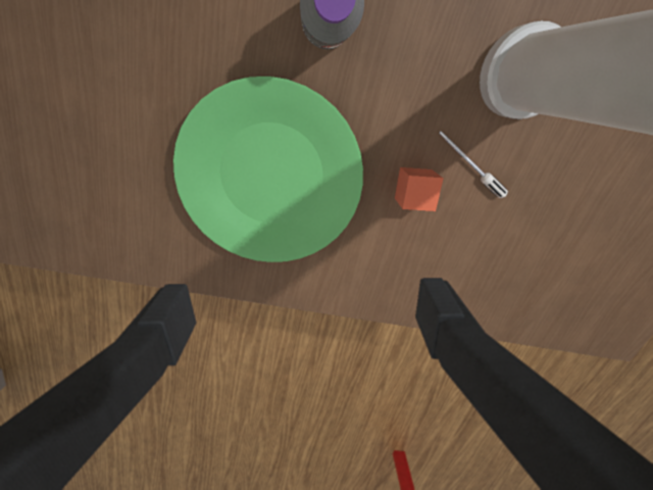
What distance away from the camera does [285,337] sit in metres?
1.45

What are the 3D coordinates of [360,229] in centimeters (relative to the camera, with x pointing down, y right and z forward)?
(-2.1, 4.5, 43.5)

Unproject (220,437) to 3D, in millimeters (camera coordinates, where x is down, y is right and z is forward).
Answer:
(990, -544, 1718)

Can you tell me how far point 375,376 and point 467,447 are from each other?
0.81 metres

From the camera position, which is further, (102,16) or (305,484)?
(305,484)

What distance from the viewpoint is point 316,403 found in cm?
164.3

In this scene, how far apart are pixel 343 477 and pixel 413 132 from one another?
7.012 feet

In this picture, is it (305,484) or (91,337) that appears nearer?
(91,337)

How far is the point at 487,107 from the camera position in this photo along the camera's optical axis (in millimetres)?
376

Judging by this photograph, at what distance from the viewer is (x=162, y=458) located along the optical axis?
1771 mm

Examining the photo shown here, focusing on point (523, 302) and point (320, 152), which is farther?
point (523, 302)

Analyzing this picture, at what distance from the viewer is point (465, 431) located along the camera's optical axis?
180.2 centimetres

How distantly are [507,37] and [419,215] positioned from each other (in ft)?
0.67

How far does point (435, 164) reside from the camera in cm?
40.2

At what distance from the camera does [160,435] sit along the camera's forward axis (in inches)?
66.40

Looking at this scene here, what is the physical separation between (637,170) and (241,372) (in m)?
1.51

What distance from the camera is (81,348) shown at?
1415mm
